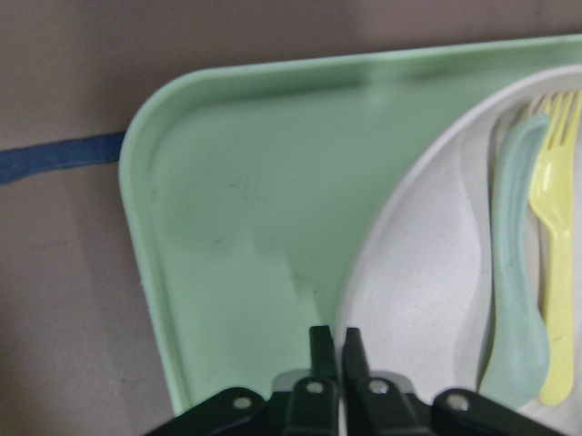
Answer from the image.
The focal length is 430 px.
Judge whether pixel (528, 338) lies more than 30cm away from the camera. Nope.
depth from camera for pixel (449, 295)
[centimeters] Roughly 19.0cm.
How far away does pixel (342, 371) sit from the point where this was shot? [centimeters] Roughly 12.8cm.
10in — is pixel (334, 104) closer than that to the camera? Yep.
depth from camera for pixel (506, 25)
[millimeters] Roughly 214mm.
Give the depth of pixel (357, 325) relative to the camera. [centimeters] Roughly 17.1cm.
